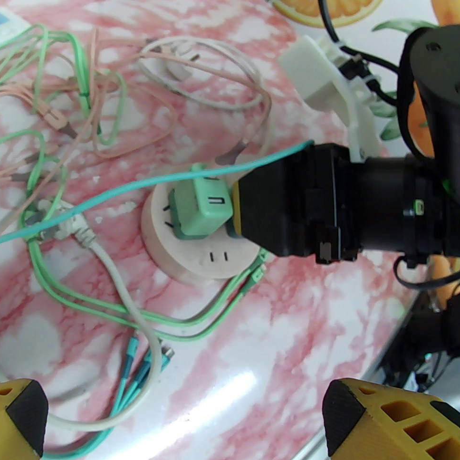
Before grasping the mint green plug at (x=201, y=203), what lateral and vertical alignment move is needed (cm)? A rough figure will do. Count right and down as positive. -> (+2, -1)
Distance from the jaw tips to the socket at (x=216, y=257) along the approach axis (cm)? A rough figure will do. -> 15
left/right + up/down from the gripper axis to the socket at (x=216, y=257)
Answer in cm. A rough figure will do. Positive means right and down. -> (+4, +4)
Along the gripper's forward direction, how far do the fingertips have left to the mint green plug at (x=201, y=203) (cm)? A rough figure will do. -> 13
